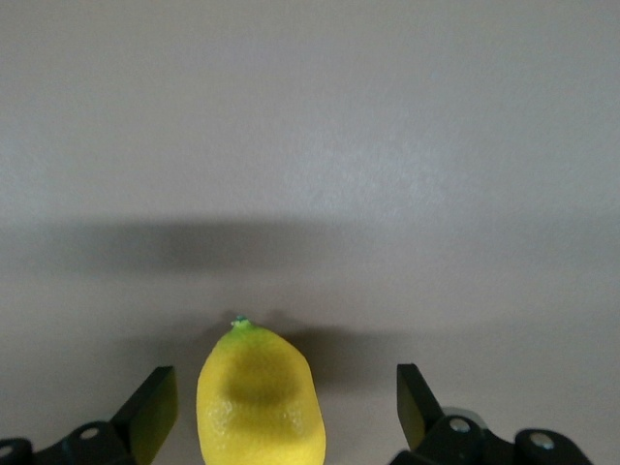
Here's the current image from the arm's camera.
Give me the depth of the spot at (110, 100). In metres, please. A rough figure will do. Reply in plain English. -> Looking through the camera, the spot at (110, 100) is about 0.20 m away.
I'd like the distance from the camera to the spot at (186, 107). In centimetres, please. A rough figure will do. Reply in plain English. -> The distance from the camera to the spot at (186, 107) is 21 cm.
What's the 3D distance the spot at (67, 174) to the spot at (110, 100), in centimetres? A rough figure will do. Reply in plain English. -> The spot at (110, 100) lies at a distance from the spot at (67, 174) of about 5 cm.
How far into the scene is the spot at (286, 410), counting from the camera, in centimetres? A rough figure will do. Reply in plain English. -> The range from the camera to the spot at (286, 410) is 17 cm.
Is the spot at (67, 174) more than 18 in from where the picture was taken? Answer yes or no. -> no
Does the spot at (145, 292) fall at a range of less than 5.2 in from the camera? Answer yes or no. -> no
